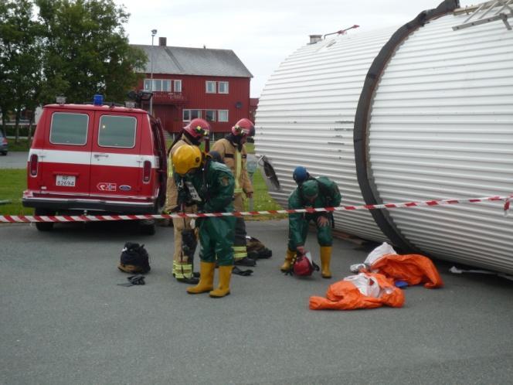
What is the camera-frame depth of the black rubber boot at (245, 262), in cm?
835.2
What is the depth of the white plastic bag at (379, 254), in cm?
762.1
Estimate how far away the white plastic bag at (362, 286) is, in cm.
656.2
